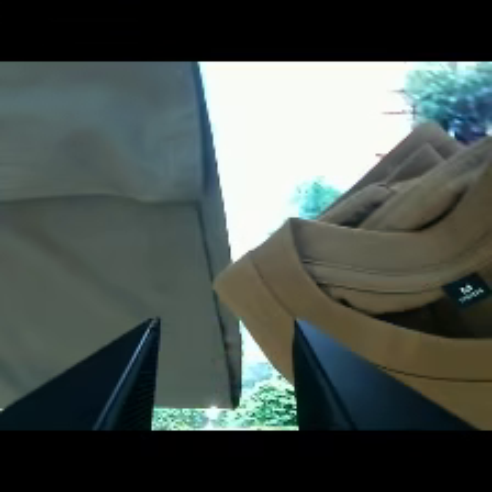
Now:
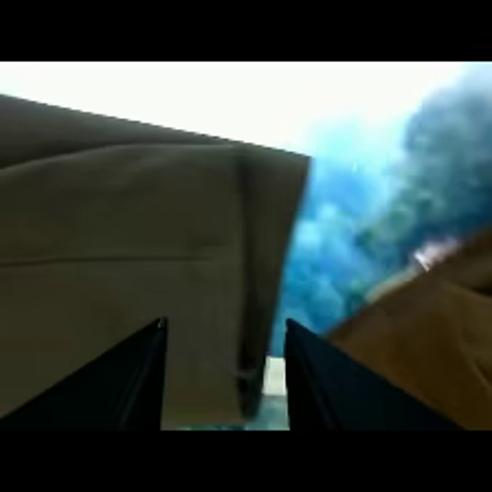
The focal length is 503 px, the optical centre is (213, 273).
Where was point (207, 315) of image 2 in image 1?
[164, 265]
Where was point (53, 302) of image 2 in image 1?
[53, 263]
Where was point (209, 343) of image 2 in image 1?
[169, 288]
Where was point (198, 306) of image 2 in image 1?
[157, 259]
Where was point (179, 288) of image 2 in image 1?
[140, 246]
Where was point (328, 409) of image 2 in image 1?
on the gripper
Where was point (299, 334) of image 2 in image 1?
on the gripper
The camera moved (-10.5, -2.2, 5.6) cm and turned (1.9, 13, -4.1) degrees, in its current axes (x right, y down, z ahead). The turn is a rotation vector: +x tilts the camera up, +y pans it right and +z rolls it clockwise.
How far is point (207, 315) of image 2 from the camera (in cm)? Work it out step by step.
In image 1: (164, 265)
Lens distortion: small
Without the rotation = (164, 265) rotated by (-1.9, -13, 4.1) degrees = (44, 274)
Shift in x = 44 − 207 = -163 px
Pixels from centre = 44 − 213 = -169 px
Depth = (focal length × move right − pixels from centre × move ahead) / shift = (503 × (-10.5) − (-169) × 5.6) / (-163) = (-5281.5 − (-946.4)) / (-163) = -4335.1 / (-163) = 26.6 cm
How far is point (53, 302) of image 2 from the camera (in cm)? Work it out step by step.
In image 1: (53, 263)
Lens distortion: small
Without the rotation = (53, 263) rotated by (-1.9, -13, 4.1) degrees = (-84, 263)
Shift in x = -84 − 53 = -137 px
Pixels from centre = -84 − 213 = -297 px
Depth = (focal length × move right − pixels from centre × move ahead) / shift = (503 × (-10.5) − (-297) × 5.6) / (-137) = (-5281.5 − (-1663.2)) / (-137) = -3618.3 / (-137) = 26.4 cm
